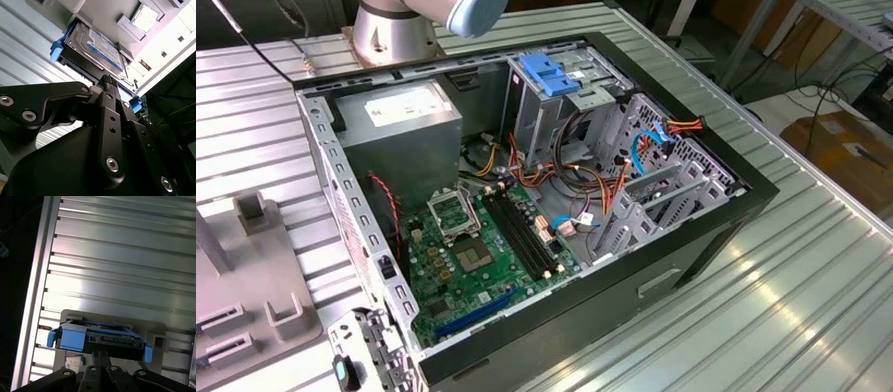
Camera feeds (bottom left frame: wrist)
Q1. How much distance lies between the grey holder plate located at (159,331) and the point at (126,272), point to point?
[A] 0.206 m
[B] 0.137 m
A1. B

Q2. What's the z-distance of the disk located at (99,336) from the camera?
[A] 0.064 m
[B] 0.184 m
[C] 0.108 m
[D] 0.037 m
A2. B

Q3. the grey holder plate located at (159,331) further than 0.44 m from cam
[A] Yes
[B] No
A3. B

Q4. Is the point at (1,303) or is the point at (126,272) the farther one from the camera?
[A] the point at (126,272)
[B] the point at (1,303)
A4. B

Q5. What's the z-distance of the point at (1,376) from the camera?
[A] 1.109 m
[B] 0.576 m
A5. A

Q6. Could you figure out which of the point at (79,331) and the point at (111,234) is farther away?
[A] the point at (79,331)
[B] the point at (111,234)
A6. B

Q7. The point at (17,337) is how far from the camera?
[A] 0.698 m
[B] 0.440 m
[C] 1.754 m
[D] 1.107 m
A7. D

Q8. From this vantage point, how far off is the point at (4,365)?
[A] 1.108 m
[B] 2.107 m
A8. A

